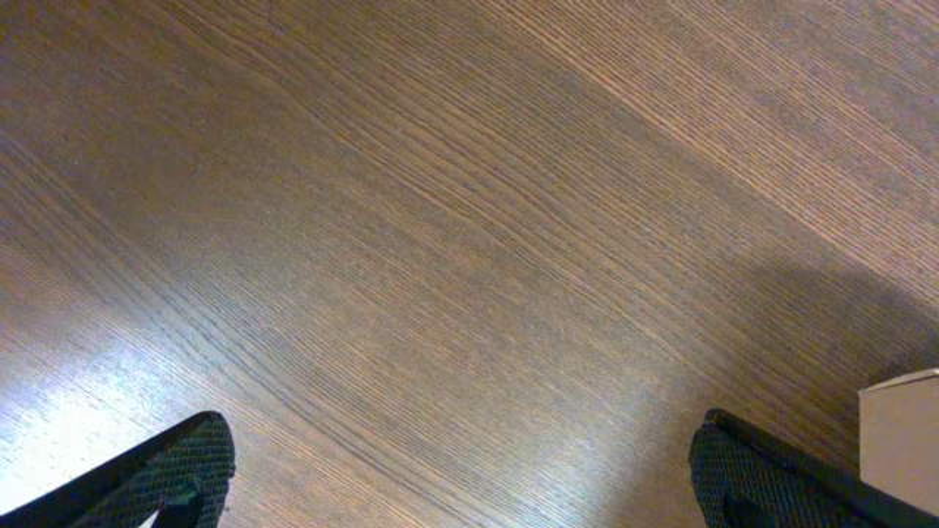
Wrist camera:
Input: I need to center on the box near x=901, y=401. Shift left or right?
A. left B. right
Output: B. right
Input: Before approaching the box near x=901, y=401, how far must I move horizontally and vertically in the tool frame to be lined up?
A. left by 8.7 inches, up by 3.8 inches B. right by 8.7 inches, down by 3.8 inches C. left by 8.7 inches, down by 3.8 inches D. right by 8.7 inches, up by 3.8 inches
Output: B. right by 8.7 inches, down by 3.8 inches
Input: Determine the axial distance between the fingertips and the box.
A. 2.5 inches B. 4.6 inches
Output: B. 4.6 inches
